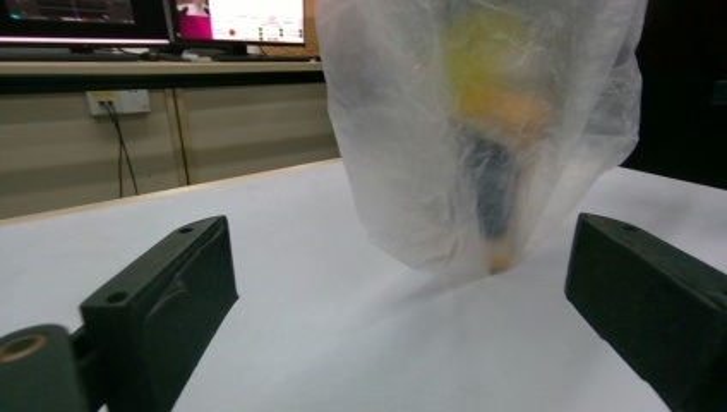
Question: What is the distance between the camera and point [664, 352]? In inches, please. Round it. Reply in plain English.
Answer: Along the camera's viewing axis, point [664, 352] is 3in out.

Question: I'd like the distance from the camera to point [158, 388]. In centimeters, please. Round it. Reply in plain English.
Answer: Measured from the camera, point [158, 388] is 6cm away.

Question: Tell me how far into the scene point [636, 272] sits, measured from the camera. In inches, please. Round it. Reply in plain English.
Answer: The camera sees point [636, 272] at a depth of 3in.

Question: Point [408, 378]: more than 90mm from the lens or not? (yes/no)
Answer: yes

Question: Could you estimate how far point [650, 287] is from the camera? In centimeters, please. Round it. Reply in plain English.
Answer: Point [650, 287] sits 7cm from the camera.

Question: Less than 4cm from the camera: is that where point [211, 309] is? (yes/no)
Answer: no

